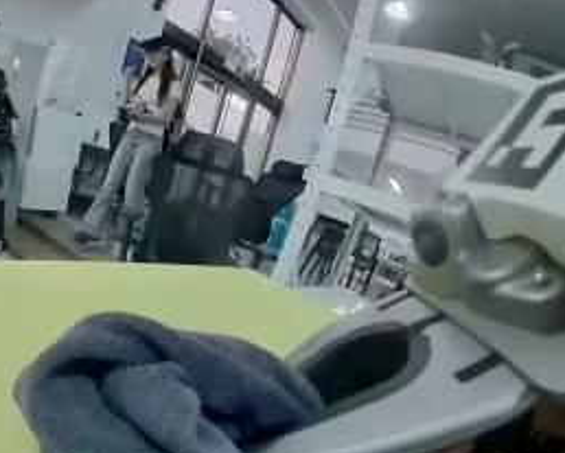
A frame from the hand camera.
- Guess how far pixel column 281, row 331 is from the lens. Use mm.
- approx. 386 mm
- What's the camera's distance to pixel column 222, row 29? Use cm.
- approx. 537.6 cm
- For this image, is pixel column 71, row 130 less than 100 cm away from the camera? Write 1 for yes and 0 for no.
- 0
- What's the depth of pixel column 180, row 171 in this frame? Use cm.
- approx. 159.7 cm
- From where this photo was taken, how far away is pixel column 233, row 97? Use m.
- approx. 6.004 m
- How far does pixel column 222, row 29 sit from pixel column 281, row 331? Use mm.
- approx. 6051 mm
